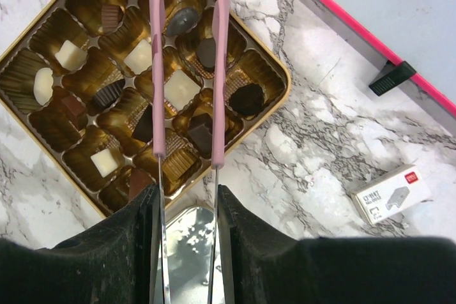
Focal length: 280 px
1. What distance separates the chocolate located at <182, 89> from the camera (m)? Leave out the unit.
0.235
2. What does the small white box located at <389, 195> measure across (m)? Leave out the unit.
0.033
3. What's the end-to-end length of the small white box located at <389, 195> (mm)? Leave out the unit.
57
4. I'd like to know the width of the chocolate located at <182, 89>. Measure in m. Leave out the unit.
0.025
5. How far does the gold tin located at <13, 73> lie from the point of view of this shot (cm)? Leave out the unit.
23.6
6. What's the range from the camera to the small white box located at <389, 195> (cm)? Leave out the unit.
23.5
